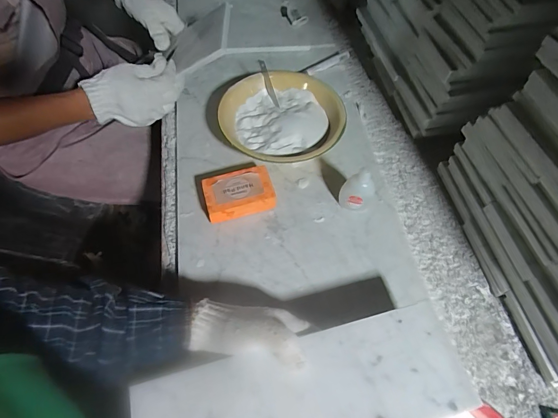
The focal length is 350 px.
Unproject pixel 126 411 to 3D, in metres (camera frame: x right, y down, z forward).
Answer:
(-0.131, 0.174, 0.305)

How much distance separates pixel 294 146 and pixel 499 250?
0.30m

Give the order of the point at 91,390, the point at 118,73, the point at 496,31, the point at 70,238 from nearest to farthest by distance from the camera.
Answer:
the point at 91,390, the point at 496,31, the point at 118,73, the point at 70,238

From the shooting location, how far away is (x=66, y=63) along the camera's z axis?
1.989ft

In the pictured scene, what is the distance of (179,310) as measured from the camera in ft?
1.14

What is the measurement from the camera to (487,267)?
46.0 centimetres

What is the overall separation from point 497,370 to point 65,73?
30.65 inches

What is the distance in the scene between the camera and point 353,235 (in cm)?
47.8

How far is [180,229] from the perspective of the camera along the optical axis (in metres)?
0.48

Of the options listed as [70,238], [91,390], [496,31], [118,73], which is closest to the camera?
[91,390]

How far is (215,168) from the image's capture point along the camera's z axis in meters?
0.53

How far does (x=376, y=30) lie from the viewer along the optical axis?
0.63 meters

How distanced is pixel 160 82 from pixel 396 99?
0.39 meters

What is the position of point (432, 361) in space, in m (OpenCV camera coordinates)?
(0.148, 0.146, 0.340)

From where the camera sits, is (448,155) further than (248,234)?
Yes

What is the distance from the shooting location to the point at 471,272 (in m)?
0.46

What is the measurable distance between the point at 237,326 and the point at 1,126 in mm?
403

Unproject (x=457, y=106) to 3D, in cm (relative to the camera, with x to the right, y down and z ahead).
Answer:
(25.2, -14.6, 50.1)

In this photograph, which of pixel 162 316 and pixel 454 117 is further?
pixel 454 117

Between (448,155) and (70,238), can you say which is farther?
(70,238)

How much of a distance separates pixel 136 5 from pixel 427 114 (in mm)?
492

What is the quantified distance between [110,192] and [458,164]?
599mm

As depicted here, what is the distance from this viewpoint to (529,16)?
0.39 meters
